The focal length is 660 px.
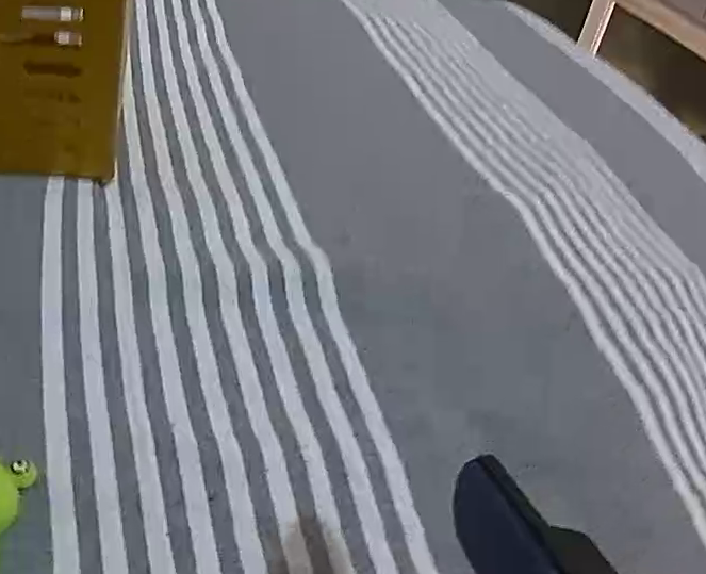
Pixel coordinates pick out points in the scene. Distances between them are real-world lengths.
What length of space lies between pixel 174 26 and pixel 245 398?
239 millimetres

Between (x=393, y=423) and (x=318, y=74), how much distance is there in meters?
0.206

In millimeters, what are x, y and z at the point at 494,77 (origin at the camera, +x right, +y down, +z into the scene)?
(90, -124, 380)

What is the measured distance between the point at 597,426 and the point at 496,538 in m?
0.108

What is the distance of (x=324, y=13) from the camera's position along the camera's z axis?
0.387 meters

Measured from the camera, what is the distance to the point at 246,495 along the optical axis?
0.149 metres

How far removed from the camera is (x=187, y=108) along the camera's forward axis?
268 millimetres

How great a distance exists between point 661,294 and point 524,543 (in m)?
0.194

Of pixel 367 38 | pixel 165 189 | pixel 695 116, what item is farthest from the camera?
pixel 695 116

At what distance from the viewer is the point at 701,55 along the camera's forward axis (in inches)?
43.69

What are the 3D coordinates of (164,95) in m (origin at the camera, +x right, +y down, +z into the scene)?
(-0.081, -0.085, 0.272)

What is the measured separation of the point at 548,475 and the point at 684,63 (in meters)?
1.286

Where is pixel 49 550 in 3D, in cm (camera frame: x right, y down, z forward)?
(-6.3, 5.8, 12.4)

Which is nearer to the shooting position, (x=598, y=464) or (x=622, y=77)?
(x=598, y=464)

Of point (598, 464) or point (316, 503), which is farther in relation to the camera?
point (598, 464)

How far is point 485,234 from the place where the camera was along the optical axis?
0.252m

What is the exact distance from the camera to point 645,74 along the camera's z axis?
1.253 meters

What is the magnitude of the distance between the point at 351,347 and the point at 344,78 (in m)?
0.182

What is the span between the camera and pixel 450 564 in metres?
0.151

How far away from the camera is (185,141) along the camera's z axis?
9.79 inches

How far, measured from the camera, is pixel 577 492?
17.7 centimetres

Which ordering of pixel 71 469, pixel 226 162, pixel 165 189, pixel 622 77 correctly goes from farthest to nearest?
pixel 622 77
pixel 226 162
pixel 165 189
pixel 71 469

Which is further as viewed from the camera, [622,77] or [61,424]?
[622,77]
